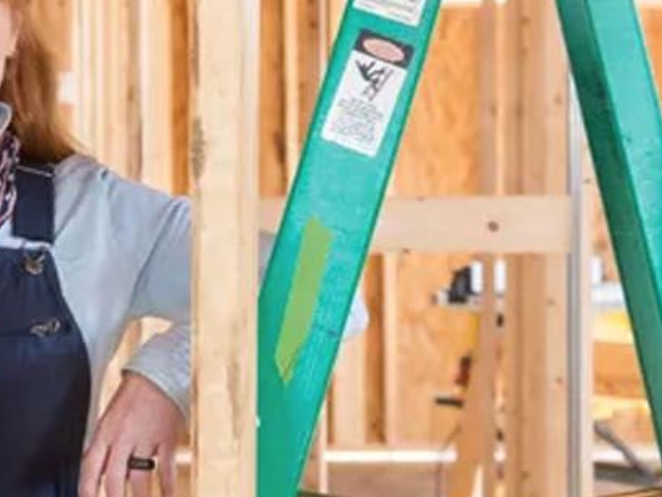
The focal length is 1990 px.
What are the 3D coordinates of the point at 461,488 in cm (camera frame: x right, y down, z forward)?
(33, 60, 503)

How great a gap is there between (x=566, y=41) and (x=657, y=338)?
0.78 ft

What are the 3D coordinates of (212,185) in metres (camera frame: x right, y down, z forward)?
(-0.08, -0.04, 1.30)

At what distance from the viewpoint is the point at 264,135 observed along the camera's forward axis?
7412mm

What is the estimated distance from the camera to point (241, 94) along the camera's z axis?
1.31 m

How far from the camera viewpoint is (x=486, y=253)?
3.53m

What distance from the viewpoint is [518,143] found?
438cm

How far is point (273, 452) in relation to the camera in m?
1.45

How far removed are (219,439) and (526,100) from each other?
2.87 m

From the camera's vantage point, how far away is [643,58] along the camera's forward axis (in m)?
1.45

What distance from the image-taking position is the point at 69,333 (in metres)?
1.89

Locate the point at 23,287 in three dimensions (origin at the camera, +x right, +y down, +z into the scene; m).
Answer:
(-0.28, 0.04, 1.86)

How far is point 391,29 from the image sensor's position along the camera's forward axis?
4.77 feet

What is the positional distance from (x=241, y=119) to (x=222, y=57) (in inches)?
1.7

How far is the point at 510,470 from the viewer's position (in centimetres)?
441

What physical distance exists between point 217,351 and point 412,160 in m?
8.04

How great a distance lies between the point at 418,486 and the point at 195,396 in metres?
7.19
